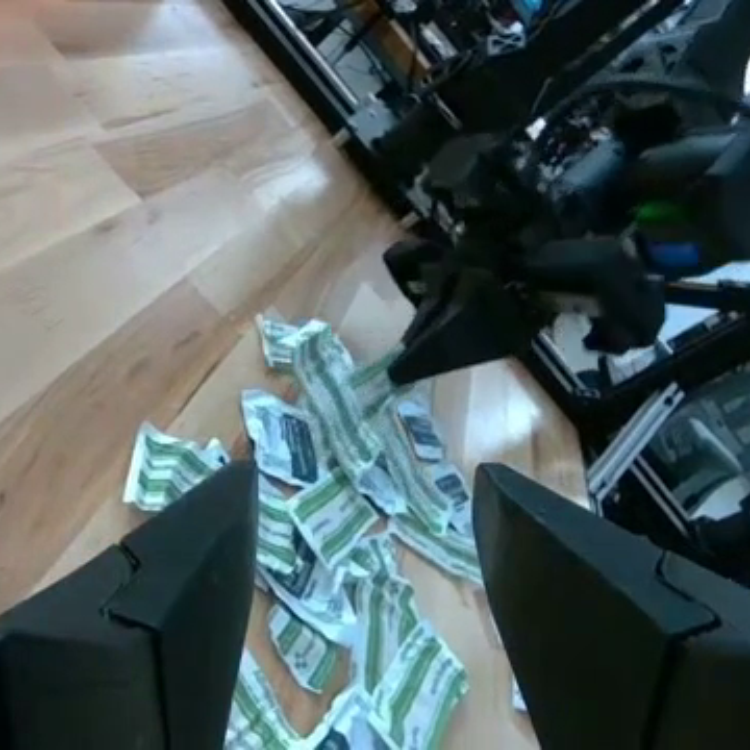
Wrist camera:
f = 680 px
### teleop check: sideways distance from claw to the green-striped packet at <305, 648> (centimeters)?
0.9 centimetres left

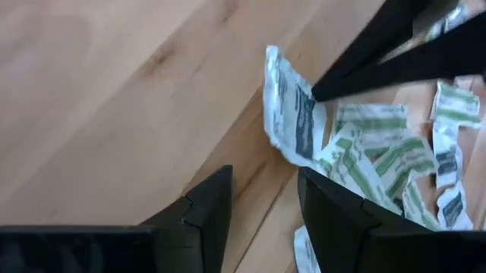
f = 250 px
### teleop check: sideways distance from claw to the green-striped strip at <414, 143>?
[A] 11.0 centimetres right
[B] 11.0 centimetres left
A

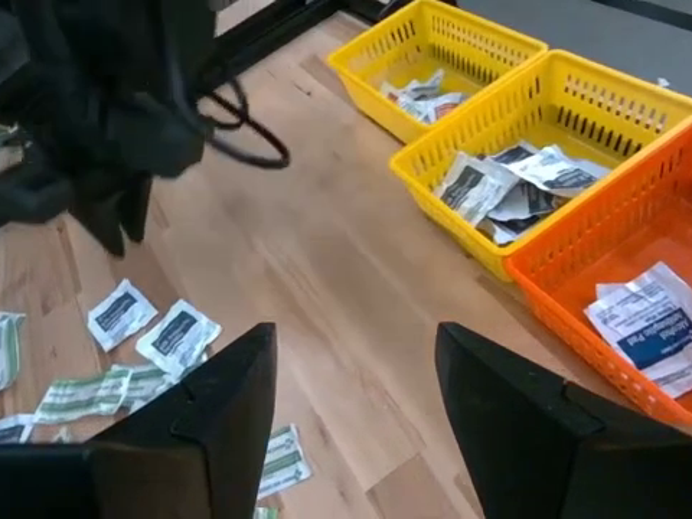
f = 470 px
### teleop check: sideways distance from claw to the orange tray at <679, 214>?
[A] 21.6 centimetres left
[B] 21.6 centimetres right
B

